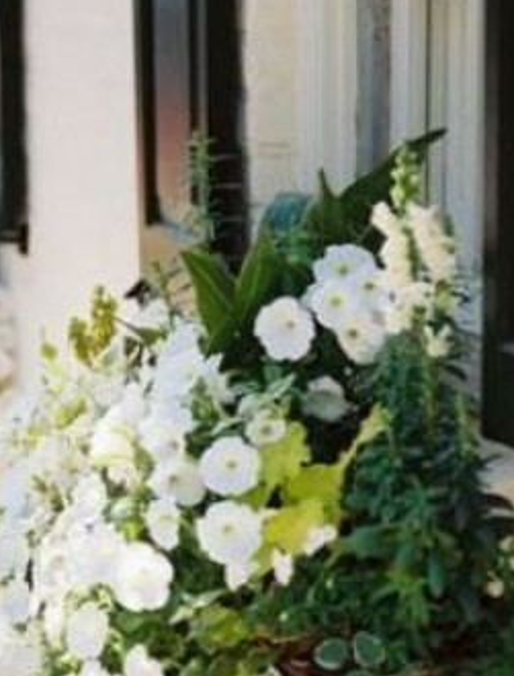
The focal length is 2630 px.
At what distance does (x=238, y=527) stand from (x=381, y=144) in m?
0.97

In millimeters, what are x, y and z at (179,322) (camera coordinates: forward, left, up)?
(3683, 109, 21)

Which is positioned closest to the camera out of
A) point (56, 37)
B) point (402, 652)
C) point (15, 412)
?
point (402, 652)

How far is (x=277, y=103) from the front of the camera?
402 centimetres

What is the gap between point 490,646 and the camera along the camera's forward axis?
10.4ft

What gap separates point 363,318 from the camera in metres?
3.29

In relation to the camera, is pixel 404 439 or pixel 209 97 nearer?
pixel 404 439

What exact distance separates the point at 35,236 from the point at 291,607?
233 centimetres

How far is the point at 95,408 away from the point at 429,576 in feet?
2.34

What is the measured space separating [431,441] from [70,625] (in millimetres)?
496

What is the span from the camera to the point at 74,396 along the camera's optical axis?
145 inches

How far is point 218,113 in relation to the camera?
13.2 feet

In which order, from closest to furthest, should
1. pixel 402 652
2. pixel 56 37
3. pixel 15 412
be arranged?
pixel 402 652, pixel 15 412, pixel 56 37

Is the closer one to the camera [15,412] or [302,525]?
[302,525]

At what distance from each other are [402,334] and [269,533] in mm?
301

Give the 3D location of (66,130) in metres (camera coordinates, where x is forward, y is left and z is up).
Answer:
(5.09, 0.37, 0.40)

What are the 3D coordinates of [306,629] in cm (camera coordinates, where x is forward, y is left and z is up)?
(317, -6, -35)

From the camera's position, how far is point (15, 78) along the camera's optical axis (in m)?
5.36

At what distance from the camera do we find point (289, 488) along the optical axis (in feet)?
10.4

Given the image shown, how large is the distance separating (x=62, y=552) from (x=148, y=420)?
199mm

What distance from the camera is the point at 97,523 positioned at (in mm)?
3284

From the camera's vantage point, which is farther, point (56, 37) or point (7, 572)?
point (56, 37)

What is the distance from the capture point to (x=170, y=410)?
10.8 feet
